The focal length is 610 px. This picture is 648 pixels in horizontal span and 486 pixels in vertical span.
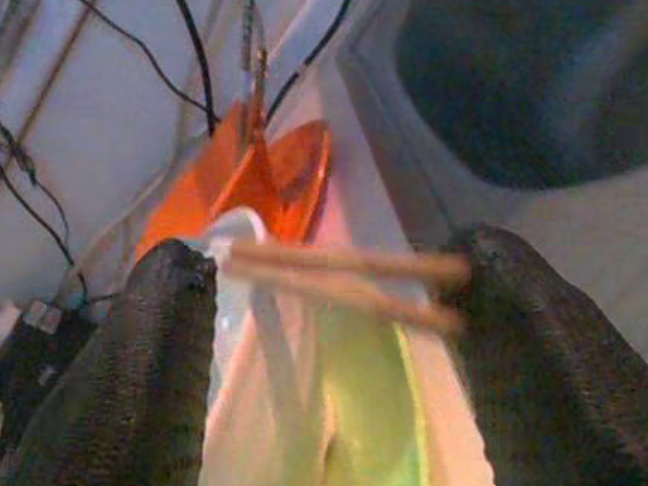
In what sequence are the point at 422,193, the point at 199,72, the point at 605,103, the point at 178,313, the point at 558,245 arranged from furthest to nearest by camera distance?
the point at 199,72
the point at 605,103
the point at 422,193
the point at 558,245
the point at 178,313

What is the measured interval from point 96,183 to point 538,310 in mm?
616

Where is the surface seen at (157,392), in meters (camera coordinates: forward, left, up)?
(0.067, 0.019, -0.017)

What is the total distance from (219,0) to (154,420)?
0.528 m

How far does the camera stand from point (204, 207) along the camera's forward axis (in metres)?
0.489

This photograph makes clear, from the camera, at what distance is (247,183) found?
364mm

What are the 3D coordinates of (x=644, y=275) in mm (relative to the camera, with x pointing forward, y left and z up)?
(167, -85, -9)

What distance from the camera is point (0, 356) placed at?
24.75 inches

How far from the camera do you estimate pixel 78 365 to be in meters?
0.069

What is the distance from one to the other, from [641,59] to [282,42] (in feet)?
0.993

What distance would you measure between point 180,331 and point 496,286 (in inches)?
1.69

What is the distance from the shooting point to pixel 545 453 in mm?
72

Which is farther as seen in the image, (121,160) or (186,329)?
(121,160)

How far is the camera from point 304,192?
41.4 centimetres

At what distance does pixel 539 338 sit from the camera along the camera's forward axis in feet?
0.242

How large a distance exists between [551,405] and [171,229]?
17.73 inches

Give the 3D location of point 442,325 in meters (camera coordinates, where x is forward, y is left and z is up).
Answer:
(0.096, -0.018, -0.013)

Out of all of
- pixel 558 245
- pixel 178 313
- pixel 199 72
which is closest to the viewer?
pixel 178 313

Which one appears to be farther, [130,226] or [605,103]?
[130,226]

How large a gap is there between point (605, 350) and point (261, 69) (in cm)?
41.6

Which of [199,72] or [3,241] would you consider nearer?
[199,72]

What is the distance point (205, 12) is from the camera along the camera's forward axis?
533 millimetres

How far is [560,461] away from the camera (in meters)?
0.069
